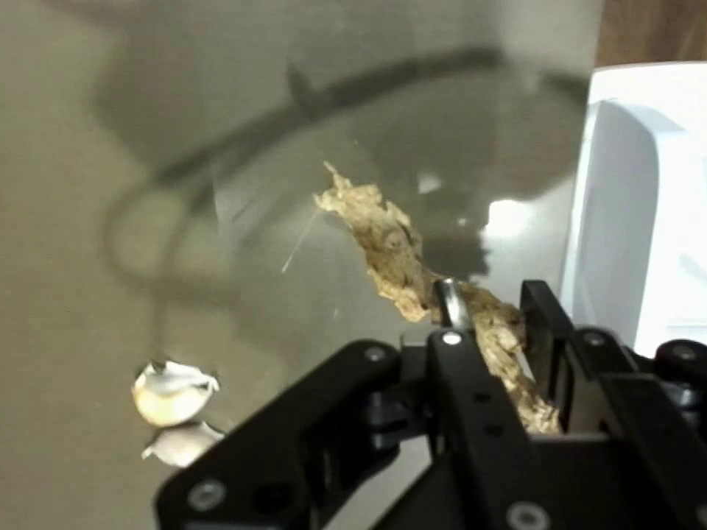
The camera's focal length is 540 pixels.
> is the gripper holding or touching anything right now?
Yes, it seems to have a long, crumpled tan-brown piece at its jaws.
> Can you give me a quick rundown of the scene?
A black gripper reaches in from the bottom right over a smooth, shiny grey-beige surface, with a rough, crumpled tan piece at its jaws. Two small shell-like objects sit at the lower left, and part of a white container shows on the right. A dark, blurry shadow or reflection curves across the surface.
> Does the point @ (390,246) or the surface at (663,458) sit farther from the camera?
the point @ (390,246)
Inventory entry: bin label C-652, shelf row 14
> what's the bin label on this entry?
The bin label is C-652.
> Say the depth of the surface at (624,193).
approximately 365 mm
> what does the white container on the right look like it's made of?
It looks like smooth white plastic.
